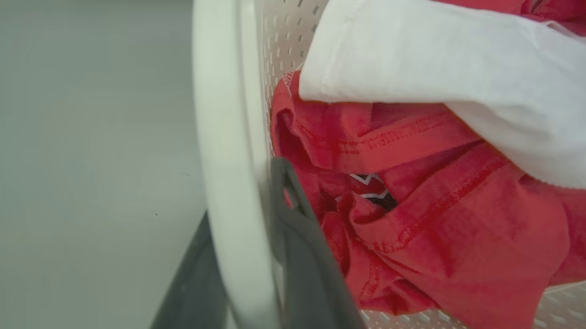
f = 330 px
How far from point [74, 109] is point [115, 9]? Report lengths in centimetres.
About 8.1 centimetres
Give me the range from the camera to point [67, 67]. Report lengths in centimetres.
About 22.4 centimetres
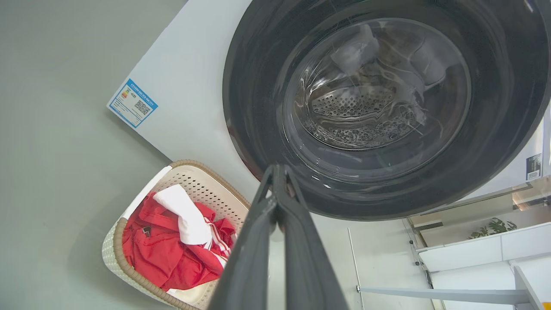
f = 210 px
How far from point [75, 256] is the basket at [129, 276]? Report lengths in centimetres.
About 15.4 centimetres
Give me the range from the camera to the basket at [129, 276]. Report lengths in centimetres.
About 29.8 centimetres
